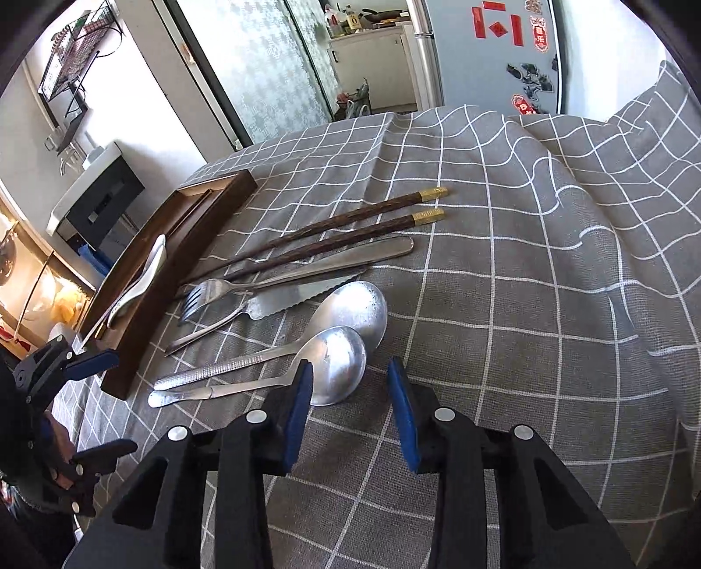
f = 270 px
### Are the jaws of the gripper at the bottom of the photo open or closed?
They're open

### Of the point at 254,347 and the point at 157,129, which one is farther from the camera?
The point at 157,129

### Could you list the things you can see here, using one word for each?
Spoons, fork, knife, chopsticks, tray, tablecloth, gripper, fridge, cabinet

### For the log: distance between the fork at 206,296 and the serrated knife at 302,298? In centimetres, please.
About 7.6 cm

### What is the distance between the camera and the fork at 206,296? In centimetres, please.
About 17.7 cm

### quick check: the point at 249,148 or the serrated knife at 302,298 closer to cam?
The serrated knife at 302,298

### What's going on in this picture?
A black and blue gripper is held over a table with a grey checked cloth, where utensils are laid out beside a wooden tray, with a kitchen area in the background.

